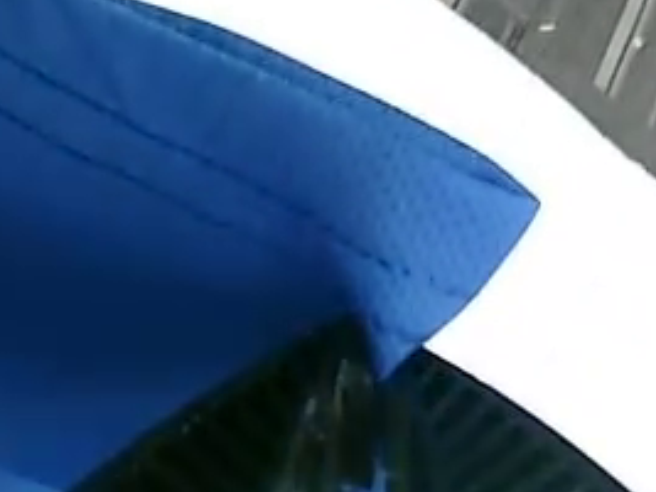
Checking: how far is the surface at (x=554, y=230) from the surface at (x=585, y=384)?
Answer:
56 millimeters
farther from camera: the surface at (x=271, y=370) than the surface at (x=585, y=384)? (yes/no)
Answer:
No
Please tell me whether the surface at (x=608, y=293) or the surface at (x=522, y=23) is farther from the camera.
Answer:
The surface at (x=522, y=23)
Say the depth of the surface at (x=514, y=266).
Answer:
387 millimeters
i need the depth for the surface at (x=585, y=178)
Answer:
412 millimeters
